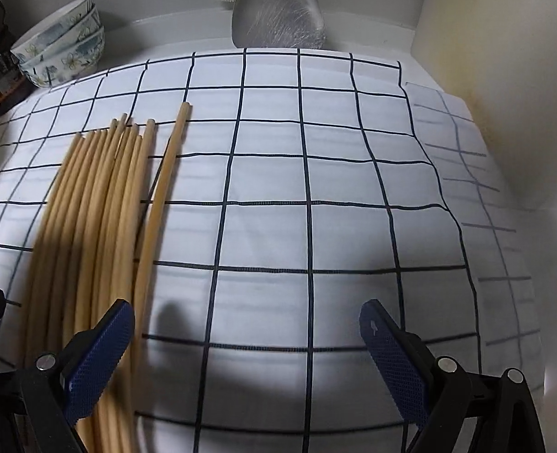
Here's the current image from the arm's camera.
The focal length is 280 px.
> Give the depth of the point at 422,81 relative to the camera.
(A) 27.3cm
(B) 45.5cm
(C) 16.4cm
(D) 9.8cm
A
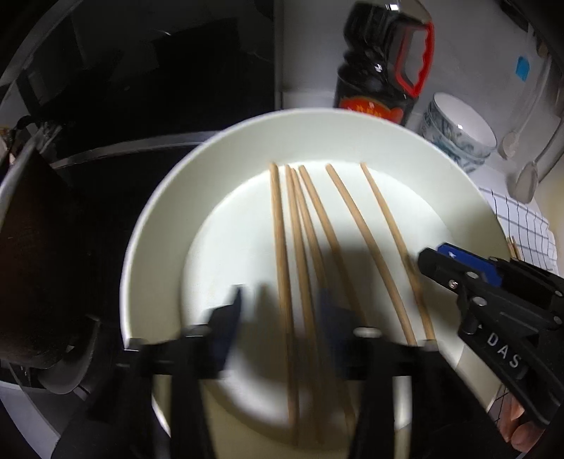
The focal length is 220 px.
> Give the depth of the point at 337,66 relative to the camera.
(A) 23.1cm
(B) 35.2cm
A
